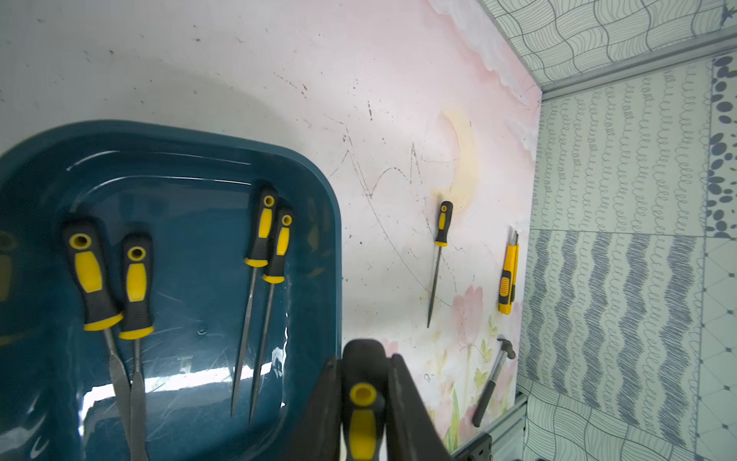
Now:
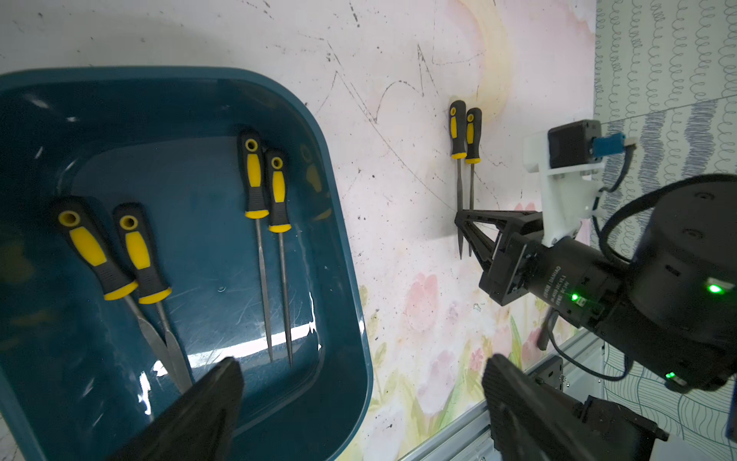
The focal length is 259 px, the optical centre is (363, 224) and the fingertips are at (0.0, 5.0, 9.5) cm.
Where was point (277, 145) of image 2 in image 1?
[290, 204]
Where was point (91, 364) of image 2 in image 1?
[43, 402]
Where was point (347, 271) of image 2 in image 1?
[334, 333]
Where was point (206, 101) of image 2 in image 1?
[240, 158]
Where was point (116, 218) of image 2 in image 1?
[125, 247]
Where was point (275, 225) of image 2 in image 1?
[270, 276]
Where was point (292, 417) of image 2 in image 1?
out of view
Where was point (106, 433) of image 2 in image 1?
out of view
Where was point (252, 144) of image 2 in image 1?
[269, 200]
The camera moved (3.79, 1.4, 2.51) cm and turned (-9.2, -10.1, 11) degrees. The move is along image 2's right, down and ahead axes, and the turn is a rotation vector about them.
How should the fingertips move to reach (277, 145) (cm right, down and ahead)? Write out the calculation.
Match in image 1: (290, 204)
Lens distortion: small
Without the rotation = (290, 204) rotated by (9.2, 10.1, -11) degrees = (330, 173)
Parallax in x = 330 - 277 = 53 px
Pixels from centre = 330 - 363 = -33 px
Depth = (focal length * move right - pixels from centre * move ahead) / parallax = (259 * 3.79 - (-33) * 2.51) / 53 = (981.61 - (-82.83)) / 53 = 1064.44 / 53 = 20.1 cm
Right of the camera ≈ -6.6 cm
Down from the camera ≈ -5.7 cm
Offset = (right, down, depth) - fingertips = (-6.6, -5.7, 20.1) - (0.0, 5.0, 9.5) = (-6.6, -10.7, 10.6) cm
Between the fingers? no
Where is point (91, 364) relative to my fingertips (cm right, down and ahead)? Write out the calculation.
Match in image 1: (43, 402)
Lens distortion: small
Without the rotation = (43, 402) rotated by (9.2, 10.1, -11) degrees = (185, 365)
Parallax in x = 185 - 91 = 94 px
Pixels from centre = 185 - 363 = -178 px
Depth = (focal length * move right - pixels from centre * move ahead) / parallax = (259 * 3.79 - (-178) * 2.51) / 94 = (981.61 - (-446.78)) / 94 = 1428.39 / 94 = 15.2 cm
Right of the camera ≈ -16.0 cm
Down from the camera ≈ 7.7 cm
Offset = (right, down, depth) - fingertips = (-16.0, 7.7, 15.2) - (0.0, 5.0, 9.5) = (-16.0, 2.7, 5.7) cm
Between the fingers? no
